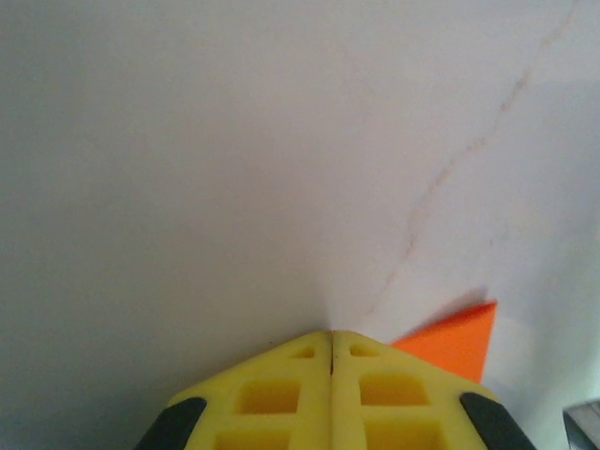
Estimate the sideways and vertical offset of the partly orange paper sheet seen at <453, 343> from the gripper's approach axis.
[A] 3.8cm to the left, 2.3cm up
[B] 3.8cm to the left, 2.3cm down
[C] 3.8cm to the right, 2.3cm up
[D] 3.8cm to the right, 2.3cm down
[D] 3.8cm to the right, 2.3cm down
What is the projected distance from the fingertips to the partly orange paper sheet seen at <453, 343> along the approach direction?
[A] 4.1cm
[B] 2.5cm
[B] 2.5cm
